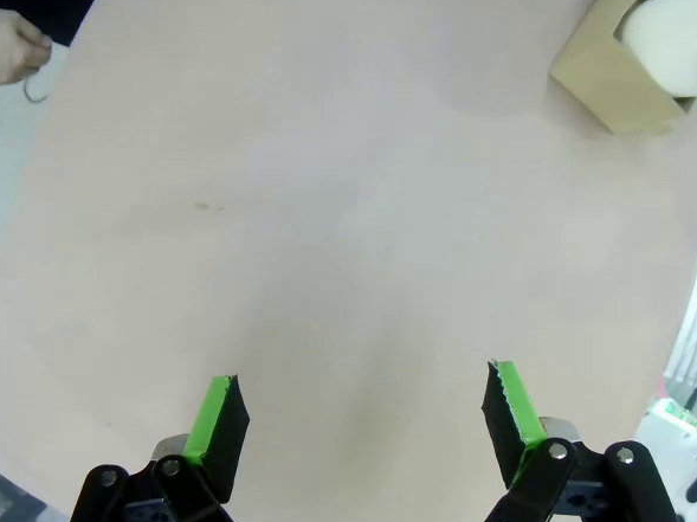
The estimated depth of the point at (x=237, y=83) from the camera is 29 cm.
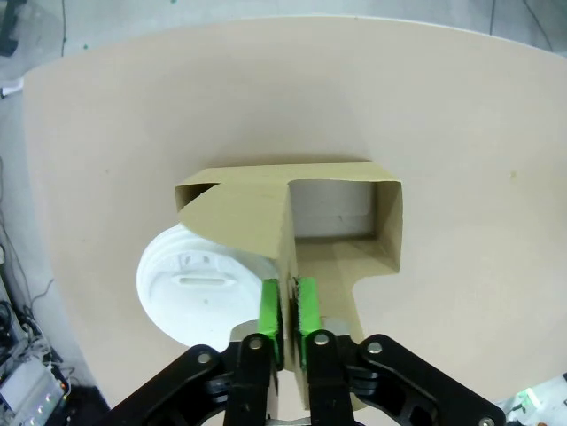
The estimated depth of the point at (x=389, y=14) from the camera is 100 cm.
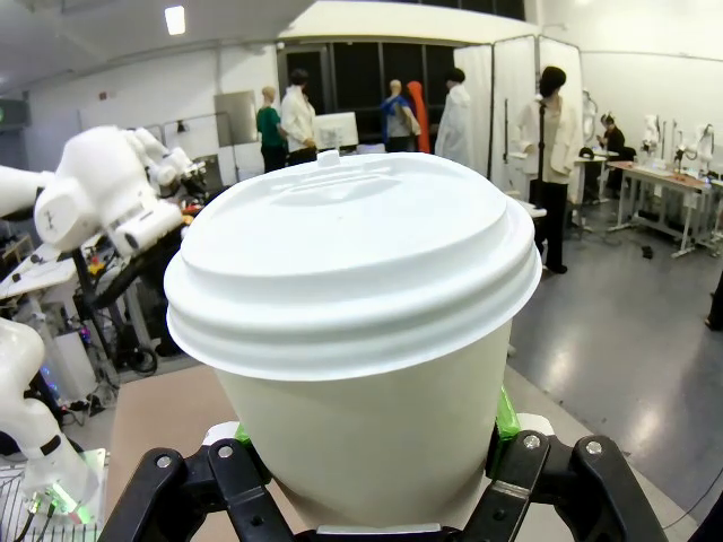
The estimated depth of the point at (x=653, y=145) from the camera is 385 cm.
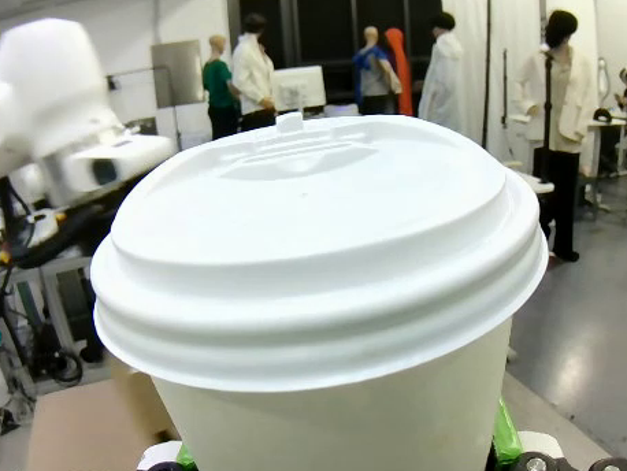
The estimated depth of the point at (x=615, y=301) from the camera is 283 cm.
